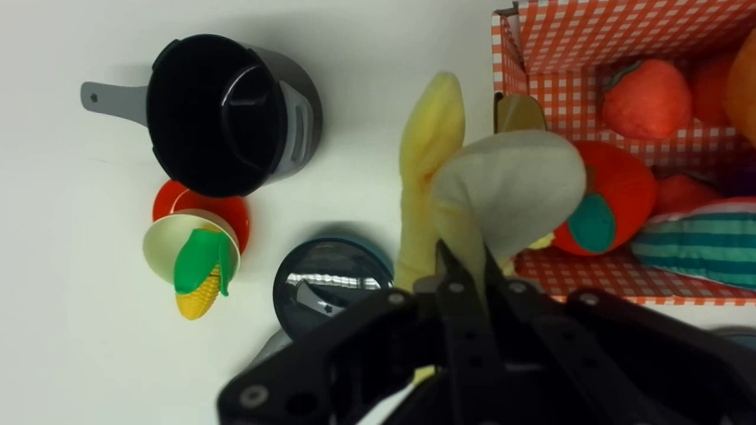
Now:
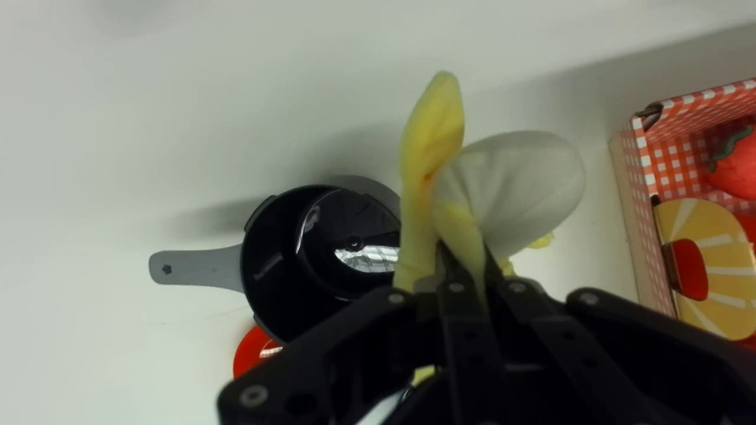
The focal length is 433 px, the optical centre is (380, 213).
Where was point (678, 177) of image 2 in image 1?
[575, 110]
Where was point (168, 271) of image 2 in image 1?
[94, 100]
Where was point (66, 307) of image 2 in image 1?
[29, 132]
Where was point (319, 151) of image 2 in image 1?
[254, 28]
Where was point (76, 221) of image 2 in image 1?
[44, 57]
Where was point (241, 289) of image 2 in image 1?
[147, 124]
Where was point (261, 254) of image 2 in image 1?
[171, 99]
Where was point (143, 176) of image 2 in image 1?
[103, 26]
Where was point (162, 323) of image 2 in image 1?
[104, 162]
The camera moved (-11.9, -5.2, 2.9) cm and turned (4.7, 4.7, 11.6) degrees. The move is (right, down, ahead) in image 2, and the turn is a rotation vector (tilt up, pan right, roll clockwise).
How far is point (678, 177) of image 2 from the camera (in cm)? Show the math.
Same point in image 1: (575, 110)
Lens distortion: small
Corrected for the turn = (575, 110) rotated by (-4.7, -4.7, -11.6) degrees = (511, 118)
Shift in x = 511 − 678 = -167 px
Pixels from centre = 511 − 380 = 131 px
Depth = (focal length × move right − pixels from centre × move ahead) / shift = (433 × (-11.9) − 131 × 2.9) / (-167) = (-5152.7 − 379.9) / (-167) = -5532.6 / (-167) = 33.1 cm
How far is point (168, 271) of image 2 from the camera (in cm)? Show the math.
Same point in image 1: (94, 100)
Lens distortion: small
Corrected for the turn = (94, 100) rotated by (-4.7, -4.7, -11.6) degrees = (30, 197)
Shift in x = 30 − 168 = -138 px
Pixels from centre = 30 − 380 = -350 px
Depth = (focal length × move right − pixels from centre × move ahead) / shift = (433 × (-11.9) − (-350) × 2.9) / (-138) = (-5152.7 − (-1015)) / (-138) = -4137.7 / (-138) = 30.0 cm
